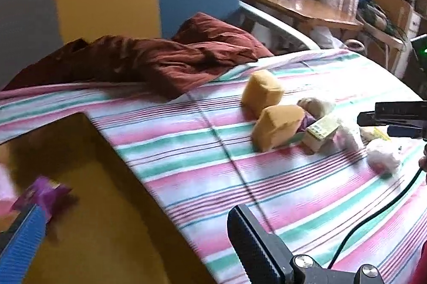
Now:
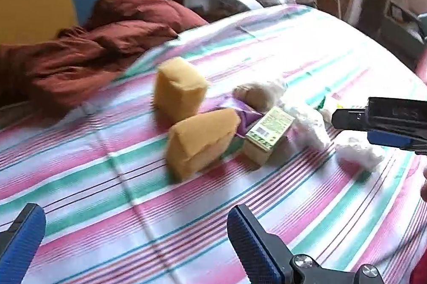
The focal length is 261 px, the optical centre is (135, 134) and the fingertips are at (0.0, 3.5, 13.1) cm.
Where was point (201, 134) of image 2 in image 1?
[282, 115]
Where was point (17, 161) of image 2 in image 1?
[136, 121]
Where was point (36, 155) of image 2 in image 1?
[153, 119]
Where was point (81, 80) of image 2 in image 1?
[189, 74]
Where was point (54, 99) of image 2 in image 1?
[171, 83]
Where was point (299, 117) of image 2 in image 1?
[342, 125]
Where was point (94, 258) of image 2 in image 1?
[203, 188]
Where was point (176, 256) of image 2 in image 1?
[261, 195]
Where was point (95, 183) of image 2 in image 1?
[202, 143]
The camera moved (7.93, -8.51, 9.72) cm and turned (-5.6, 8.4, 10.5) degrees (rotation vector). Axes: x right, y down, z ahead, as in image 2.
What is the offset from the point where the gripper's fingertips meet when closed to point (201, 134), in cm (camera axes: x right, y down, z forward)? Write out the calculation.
In image 1: (282, 115)
Lens distortion: too large to triangulate
Estimated depth ≈ 22.4 cm
Right of the camera = (x − centre x) × depth ÷ focal length = (201 − 135) × 22.4 ÷ 261 = 5.7 cm
Down from the camera = (y − centre y) × depth ÷ focal length = (134 − 134) × 22.4 ÷ 261 = 0.0 cm
Offset = (right, down, depth) − fingertips = (5.7, 0.0, 22.4) − (0.0, 3.5, 13.1) = (5.7, -3.5, 9.3) cm
Between the fingers? no
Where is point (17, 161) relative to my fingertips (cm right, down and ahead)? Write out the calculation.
In image 1: (136, 121)
Lens distortion: too large to triangulate
Estimated depth ≈ 29.0 cm
Right of the camera ≈ -14.2 cm
Down from the camera ≈ 3.2 cm
Offset = (right, down, depth) − fingertips = (-14.2, 3.2, 29.0) − (0.0, 3.5, 13.1) = (-14.2, -0.3, 15.9) cm
Between the fingers? no
